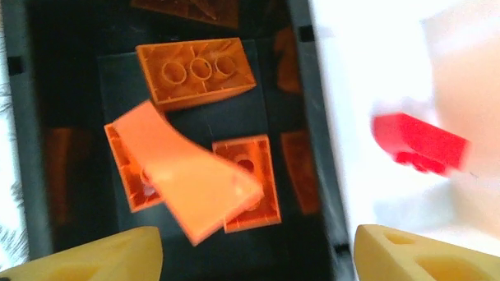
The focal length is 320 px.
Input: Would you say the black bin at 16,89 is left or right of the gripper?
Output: left
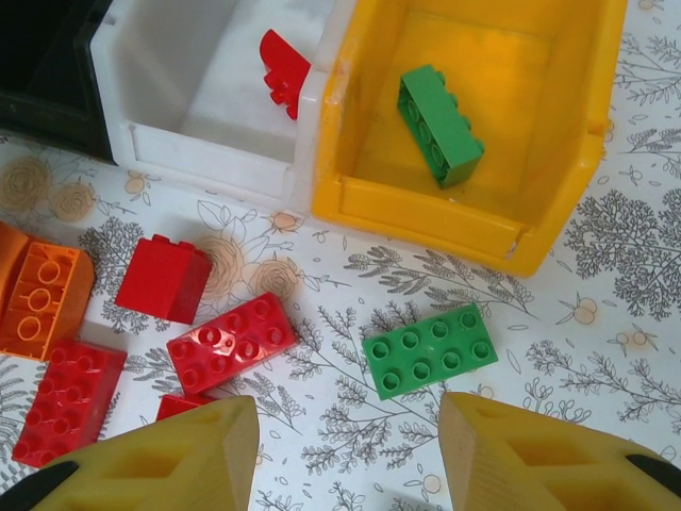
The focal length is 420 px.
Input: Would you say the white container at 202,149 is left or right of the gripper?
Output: left
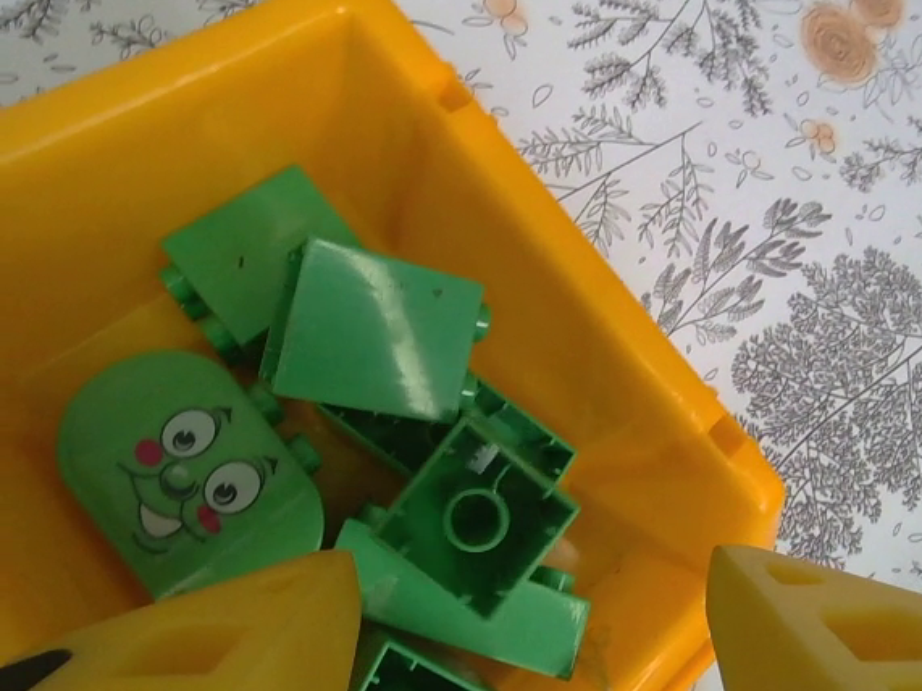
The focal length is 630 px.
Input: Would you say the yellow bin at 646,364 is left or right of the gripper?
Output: right
